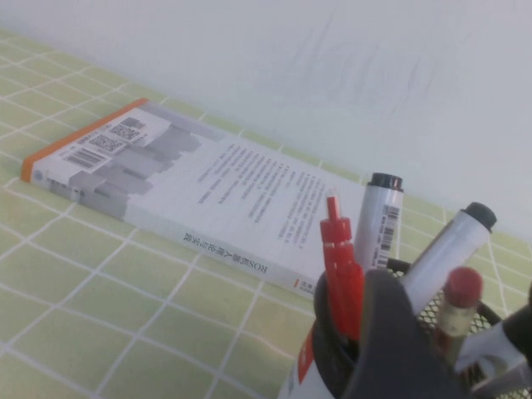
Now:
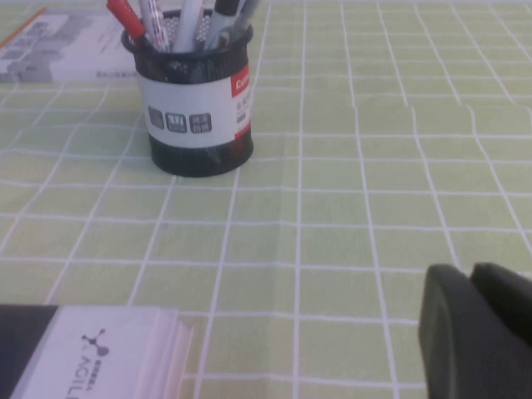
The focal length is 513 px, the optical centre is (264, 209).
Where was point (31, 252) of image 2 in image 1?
out of view
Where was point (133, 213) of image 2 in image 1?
out of view
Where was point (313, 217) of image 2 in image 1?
out of view
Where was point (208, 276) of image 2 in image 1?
out of view
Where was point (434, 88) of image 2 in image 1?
out of view
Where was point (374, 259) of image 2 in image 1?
out of view
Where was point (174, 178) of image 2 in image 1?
out of view
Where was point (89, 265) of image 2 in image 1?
out of view
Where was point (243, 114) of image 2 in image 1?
out of view
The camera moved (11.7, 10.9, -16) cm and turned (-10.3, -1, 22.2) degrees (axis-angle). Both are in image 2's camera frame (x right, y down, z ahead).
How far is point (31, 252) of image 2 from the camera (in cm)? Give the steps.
In image 1: out of view, so can't triangulate
Depth by eye ≈ 32.8 cm
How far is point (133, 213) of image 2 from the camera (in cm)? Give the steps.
In image 1: out of view, so can't triangulate
Depth by eye ≈ 35.6 cm
